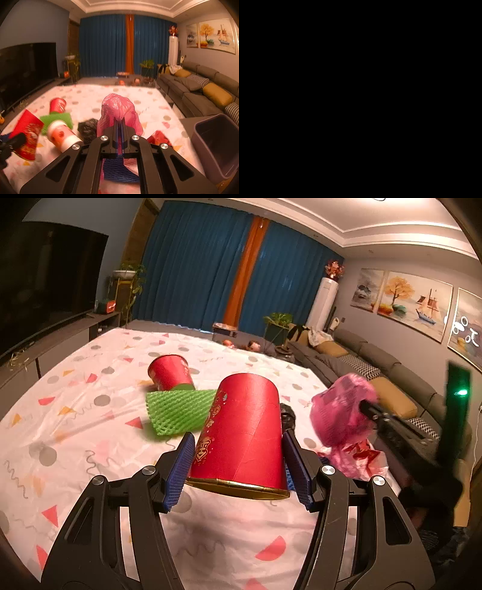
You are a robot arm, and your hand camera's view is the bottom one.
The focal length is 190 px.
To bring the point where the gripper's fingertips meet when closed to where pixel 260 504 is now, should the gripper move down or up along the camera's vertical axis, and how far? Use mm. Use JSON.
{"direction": "down", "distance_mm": 101}

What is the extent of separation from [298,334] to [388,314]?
4.953 ft

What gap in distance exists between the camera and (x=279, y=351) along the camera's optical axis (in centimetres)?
105.0

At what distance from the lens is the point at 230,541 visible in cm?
13.8

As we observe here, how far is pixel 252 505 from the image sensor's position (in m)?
0.183

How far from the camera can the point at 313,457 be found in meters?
0.085

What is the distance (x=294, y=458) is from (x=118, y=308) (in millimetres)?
2434

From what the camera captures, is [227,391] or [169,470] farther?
[227,391]

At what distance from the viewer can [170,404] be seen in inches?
9.34

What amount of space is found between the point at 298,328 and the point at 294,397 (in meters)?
2.576

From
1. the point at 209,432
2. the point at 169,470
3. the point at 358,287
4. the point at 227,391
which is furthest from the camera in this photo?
the point at 358,287

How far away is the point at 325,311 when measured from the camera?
291.7cm

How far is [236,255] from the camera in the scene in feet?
8.330

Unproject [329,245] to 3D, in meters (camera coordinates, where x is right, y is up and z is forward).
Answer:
(1.724, 2.782, 2.372)

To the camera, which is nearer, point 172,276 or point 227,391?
point 227,391

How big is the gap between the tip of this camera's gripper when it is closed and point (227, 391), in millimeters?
35

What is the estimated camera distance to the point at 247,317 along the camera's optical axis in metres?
3.152

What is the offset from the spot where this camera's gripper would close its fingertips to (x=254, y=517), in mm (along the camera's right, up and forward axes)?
(17, -107, 39)

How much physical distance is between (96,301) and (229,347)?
187.1 cm

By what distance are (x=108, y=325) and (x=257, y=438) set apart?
218.1 centimetres

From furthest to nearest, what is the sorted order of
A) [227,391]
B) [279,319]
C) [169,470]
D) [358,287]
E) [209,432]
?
[358,287], [279,319], [227,391], [209,432], [169,470]

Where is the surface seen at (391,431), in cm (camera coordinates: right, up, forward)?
(12.9, -3.5, 11.3)

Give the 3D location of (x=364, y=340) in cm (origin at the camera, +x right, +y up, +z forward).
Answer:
(182.0, 71.3, 214.0)

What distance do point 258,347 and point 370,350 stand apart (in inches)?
66.74

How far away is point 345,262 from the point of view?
2.603 meters

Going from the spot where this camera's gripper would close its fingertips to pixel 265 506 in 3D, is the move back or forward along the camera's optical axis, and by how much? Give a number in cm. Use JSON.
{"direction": "forward", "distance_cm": 5.5}

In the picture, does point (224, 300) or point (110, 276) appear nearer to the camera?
point (110, 276)
